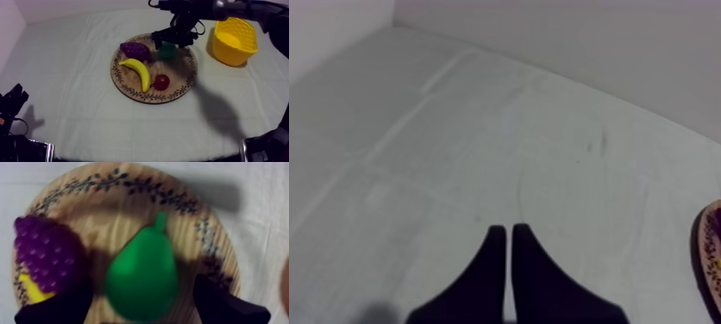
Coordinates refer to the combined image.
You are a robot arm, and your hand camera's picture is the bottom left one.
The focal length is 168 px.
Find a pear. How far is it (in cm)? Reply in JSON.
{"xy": [142, 274], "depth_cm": 12.4}
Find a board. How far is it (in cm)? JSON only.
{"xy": [128, 209], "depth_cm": 16.6}
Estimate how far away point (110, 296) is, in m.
0.130
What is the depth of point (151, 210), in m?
0.162
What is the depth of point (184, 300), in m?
0.164
